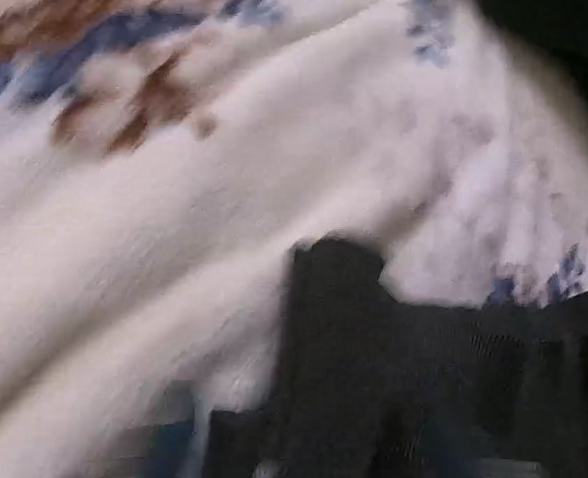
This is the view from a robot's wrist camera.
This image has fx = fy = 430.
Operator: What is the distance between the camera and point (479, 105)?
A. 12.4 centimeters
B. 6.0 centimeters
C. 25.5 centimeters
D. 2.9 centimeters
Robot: C
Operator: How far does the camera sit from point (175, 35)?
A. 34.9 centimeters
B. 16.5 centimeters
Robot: B
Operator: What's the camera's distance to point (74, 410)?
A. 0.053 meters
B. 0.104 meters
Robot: B
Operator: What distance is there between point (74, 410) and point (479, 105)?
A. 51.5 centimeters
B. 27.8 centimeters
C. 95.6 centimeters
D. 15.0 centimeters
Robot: B
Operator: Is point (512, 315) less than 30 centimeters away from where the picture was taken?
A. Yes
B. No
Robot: A
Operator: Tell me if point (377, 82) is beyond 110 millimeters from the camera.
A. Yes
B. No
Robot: A
